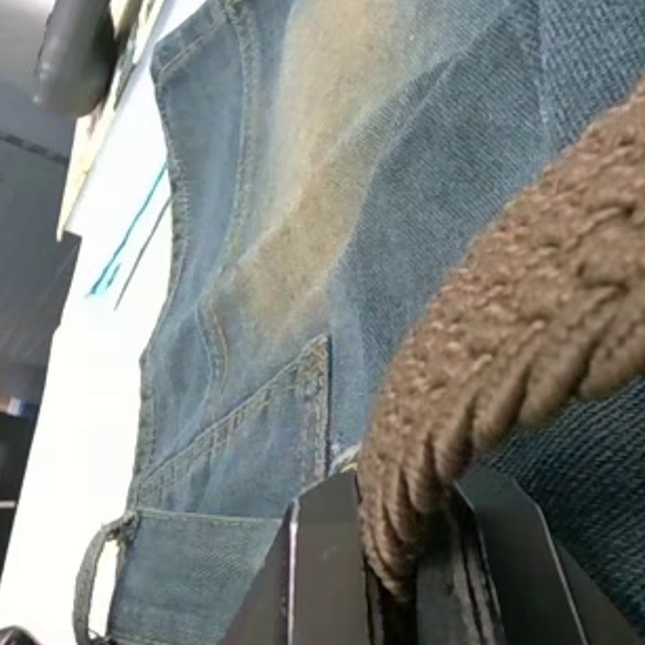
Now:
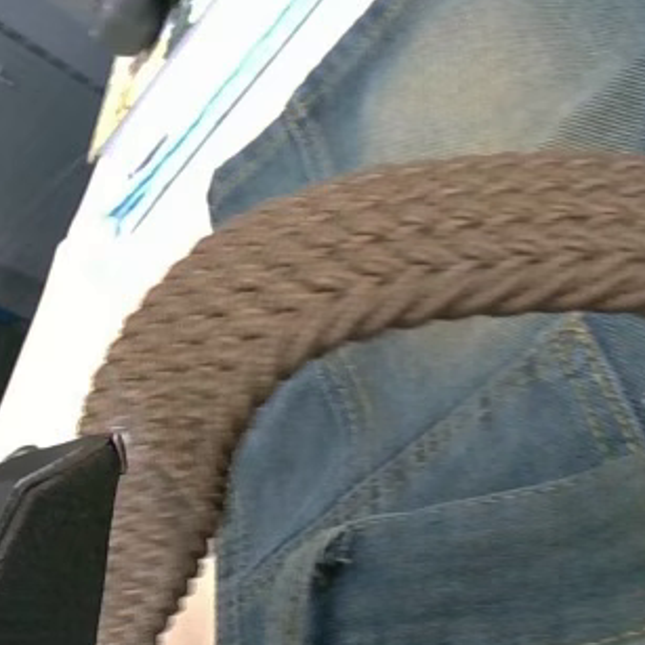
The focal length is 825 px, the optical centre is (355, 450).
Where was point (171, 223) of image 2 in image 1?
[145, 291]
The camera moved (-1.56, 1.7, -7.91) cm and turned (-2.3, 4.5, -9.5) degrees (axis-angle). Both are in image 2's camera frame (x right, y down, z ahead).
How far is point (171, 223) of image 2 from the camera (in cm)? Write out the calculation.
In image 1: (145, 291)
Lens distortion: small
With the camera's turn undone = (145, 291) rotated by (2.3, -4.5, 9.5) degrees = (106, 213)
Disparity in x = 106 − 171 = -65 px
Pixels from centre = 106 − 355 = -249 px
Depth = (focal length × move right − pixels from centre × move ahead) / disparity = (825 × (-1.56) − (-249) × (-7.91)) / (-65) = (-1287 − 1969.59) / (-65) = -3256.59 / (-65) = 50.1 cm
